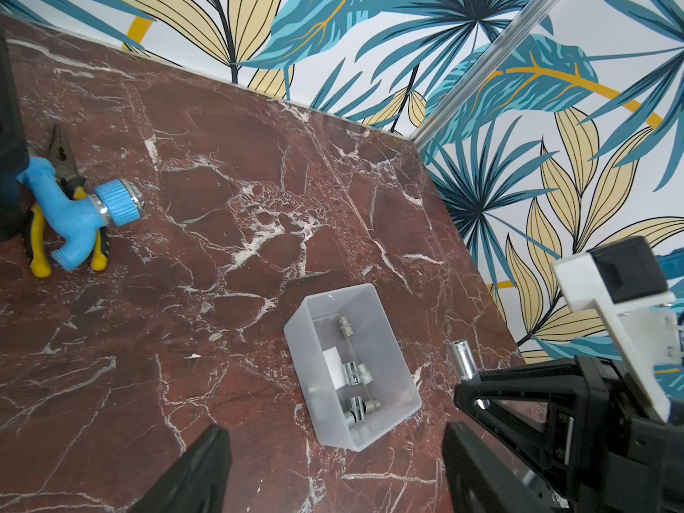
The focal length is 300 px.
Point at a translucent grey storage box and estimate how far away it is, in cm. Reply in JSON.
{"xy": [311, 330], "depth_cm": 30.2}
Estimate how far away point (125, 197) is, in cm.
27.6
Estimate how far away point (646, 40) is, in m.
0.52
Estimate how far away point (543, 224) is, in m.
0.66
